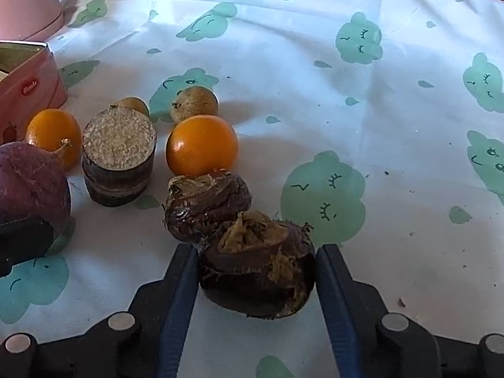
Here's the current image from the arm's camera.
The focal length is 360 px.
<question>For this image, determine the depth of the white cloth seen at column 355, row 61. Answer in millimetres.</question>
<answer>Its depth is about 274 mm.</answer>
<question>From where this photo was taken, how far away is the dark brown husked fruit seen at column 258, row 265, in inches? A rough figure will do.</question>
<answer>The depth is 4 in.</answer>
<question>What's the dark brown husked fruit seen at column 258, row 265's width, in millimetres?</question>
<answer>37 mm or so.</answer>
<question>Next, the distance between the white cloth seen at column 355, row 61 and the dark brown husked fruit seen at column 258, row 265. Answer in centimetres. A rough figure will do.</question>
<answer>They're about 22 cm apart.</answer>
